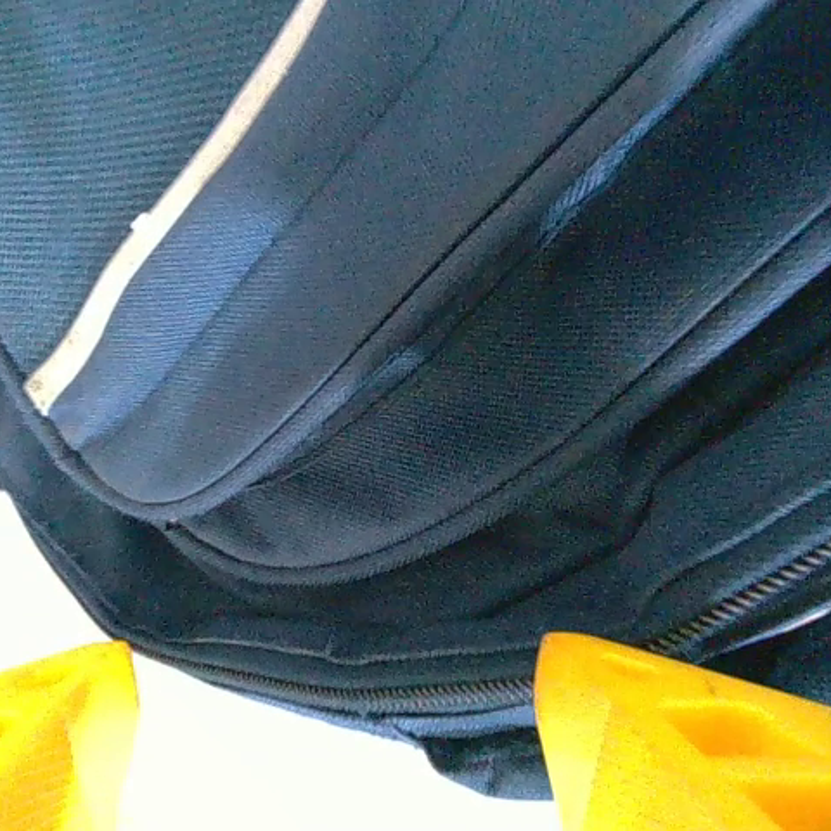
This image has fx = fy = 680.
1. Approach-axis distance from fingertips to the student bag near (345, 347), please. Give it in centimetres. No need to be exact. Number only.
5
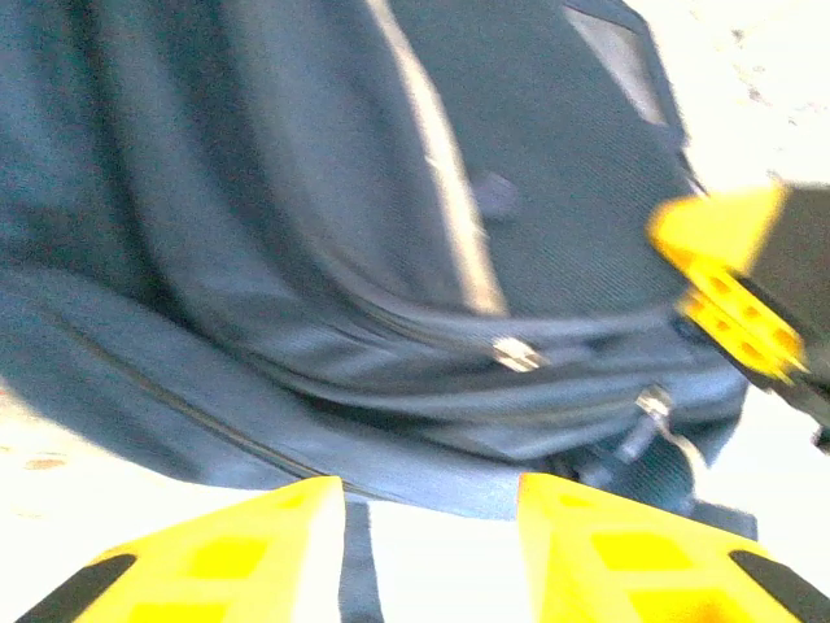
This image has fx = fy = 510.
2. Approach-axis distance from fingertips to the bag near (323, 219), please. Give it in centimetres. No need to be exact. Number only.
7
